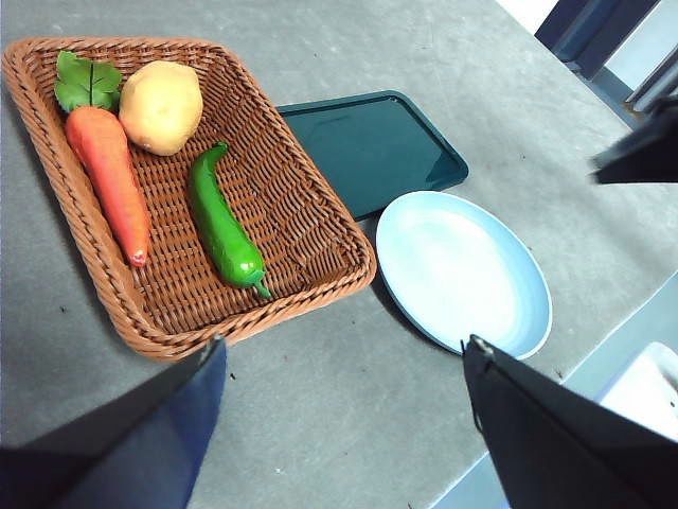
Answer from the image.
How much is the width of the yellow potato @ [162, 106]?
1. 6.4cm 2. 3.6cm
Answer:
1. 6.4cm
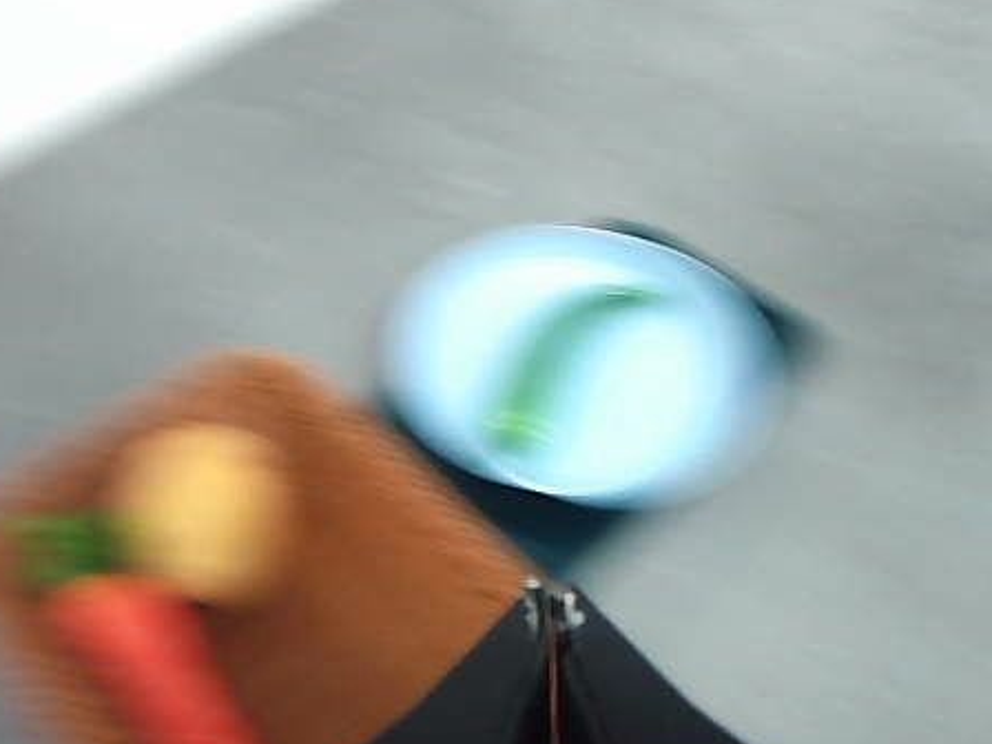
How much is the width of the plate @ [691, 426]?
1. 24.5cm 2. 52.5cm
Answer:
1. 24.5cm
